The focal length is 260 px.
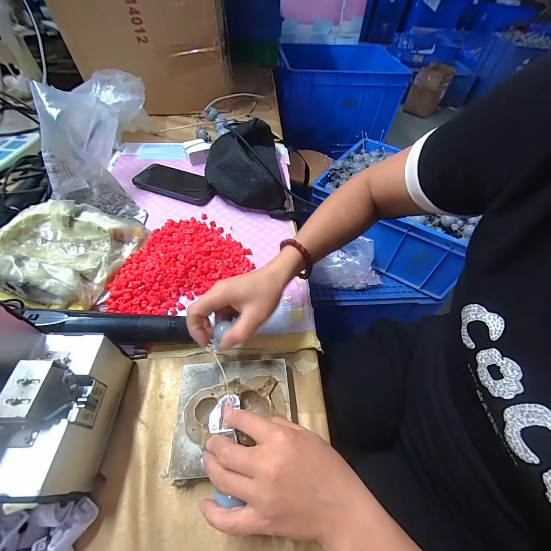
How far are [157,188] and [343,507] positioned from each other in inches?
22.70

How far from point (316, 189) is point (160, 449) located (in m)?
0.79

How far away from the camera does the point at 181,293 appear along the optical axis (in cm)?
38.0

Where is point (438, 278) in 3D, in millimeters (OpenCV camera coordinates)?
(518, 8, 826)

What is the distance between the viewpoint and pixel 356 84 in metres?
1.35

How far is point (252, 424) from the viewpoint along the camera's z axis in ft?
0.71

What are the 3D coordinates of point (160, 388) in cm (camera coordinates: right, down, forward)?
(-13.3, 13.1, 30.2)

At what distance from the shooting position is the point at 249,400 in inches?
10.97

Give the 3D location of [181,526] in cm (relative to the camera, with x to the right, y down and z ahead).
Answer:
(-8.4, 22.5, 23.4)

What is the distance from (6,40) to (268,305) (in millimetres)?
1399

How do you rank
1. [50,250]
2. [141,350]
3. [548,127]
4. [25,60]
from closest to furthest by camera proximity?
1. [548,127]
2. [141,350]
3. [50,250]
4. [25,60]

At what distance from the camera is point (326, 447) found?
0.684 ft

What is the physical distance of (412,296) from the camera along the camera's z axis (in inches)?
34.37

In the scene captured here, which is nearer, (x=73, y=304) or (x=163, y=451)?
(x=163, y=451)

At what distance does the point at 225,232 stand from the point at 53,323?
269 mm

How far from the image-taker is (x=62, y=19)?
0.69m

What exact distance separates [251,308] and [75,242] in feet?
1.11

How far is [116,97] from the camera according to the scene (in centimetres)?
65.4

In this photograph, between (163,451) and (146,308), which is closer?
(163,451)

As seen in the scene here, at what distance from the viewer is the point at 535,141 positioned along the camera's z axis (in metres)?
0.18

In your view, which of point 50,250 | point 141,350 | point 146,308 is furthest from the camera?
point 50,250

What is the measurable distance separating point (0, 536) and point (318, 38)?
102.56 inches

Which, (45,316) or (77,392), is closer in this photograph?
(77,392)
